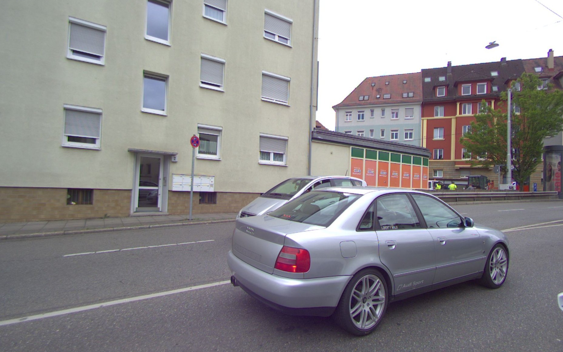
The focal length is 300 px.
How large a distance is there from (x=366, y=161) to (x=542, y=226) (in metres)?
9.84

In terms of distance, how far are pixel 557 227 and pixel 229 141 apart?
11.9m

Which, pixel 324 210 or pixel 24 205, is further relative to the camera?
pixel 24 205

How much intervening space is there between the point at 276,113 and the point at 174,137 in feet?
16.5

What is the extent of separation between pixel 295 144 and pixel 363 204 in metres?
10.6

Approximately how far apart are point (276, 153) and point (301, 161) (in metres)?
1.44

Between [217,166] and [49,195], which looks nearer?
[49,195]

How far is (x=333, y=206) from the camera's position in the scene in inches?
116

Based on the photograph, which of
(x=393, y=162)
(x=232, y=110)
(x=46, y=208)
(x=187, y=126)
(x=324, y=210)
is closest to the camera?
(x=324, y=210)

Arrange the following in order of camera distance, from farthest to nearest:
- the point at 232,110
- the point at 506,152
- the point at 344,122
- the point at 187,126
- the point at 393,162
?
1. the point at 344,122
2. the point at 506,152
3. the point at 393,162
4. the point at 232,110
5. the point at 187,126

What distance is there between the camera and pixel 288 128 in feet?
49.4

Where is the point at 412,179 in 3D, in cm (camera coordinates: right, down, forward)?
(904, 25, 2054)

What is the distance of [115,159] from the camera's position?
1093 centimetres

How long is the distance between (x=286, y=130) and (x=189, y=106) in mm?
4831

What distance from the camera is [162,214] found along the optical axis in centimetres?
1105

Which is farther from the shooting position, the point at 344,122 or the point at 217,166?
the point at 344,122

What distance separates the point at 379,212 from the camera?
443 centimetres

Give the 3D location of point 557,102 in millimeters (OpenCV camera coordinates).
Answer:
(23083, -5889, 24798)

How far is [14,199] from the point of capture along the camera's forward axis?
373 inches

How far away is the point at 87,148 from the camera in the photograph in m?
10.5

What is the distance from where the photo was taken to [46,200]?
9.88 metres

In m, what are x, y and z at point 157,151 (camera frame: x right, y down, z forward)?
(-4.76, -0.92, 11.50)

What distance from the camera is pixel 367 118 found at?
51357 mm
